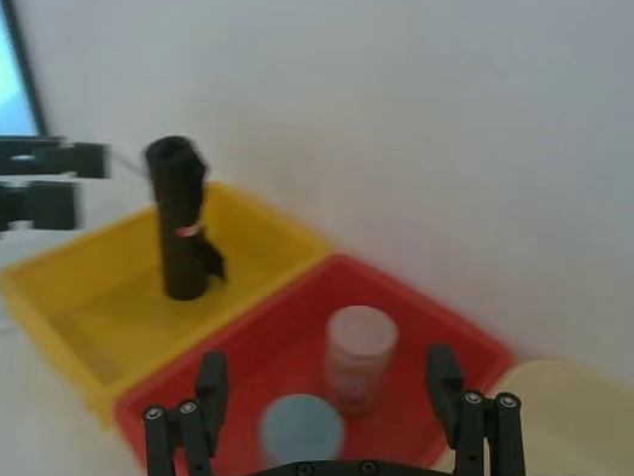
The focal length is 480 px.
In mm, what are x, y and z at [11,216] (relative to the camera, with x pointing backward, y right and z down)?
(-173, -113, -8)

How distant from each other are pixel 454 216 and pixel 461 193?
21 mm

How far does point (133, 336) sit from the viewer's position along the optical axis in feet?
1.424

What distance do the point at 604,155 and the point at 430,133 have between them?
119 mm

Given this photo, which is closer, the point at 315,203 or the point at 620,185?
the point at 620,185

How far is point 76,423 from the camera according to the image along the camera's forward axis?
361 mm

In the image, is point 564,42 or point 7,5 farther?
point 7,5

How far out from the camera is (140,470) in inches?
13.21

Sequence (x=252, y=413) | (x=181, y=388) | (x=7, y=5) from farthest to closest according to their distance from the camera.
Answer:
(x=7, y=5) → (x=252, y=413) → (x=181, y=388)

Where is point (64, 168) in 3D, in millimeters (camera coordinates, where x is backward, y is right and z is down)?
(-243, -131, -36)

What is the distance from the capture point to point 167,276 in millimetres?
459

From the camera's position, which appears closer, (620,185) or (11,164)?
(11,164)

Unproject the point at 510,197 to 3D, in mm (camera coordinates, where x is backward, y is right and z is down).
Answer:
(-346, 140, -29)

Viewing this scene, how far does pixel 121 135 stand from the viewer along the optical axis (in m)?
0.684

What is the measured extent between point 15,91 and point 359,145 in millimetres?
753

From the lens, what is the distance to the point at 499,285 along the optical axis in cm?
38.2

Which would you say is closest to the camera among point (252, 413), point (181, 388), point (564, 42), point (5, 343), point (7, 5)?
point (564, 42)

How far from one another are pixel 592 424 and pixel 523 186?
7.39 inches

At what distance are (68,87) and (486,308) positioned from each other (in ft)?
2.286

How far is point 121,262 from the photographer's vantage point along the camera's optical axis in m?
0.476

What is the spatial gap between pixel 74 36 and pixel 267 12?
0.391 m

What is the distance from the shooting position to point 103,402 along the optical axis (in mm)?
302

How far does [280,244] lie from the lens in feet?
1.598
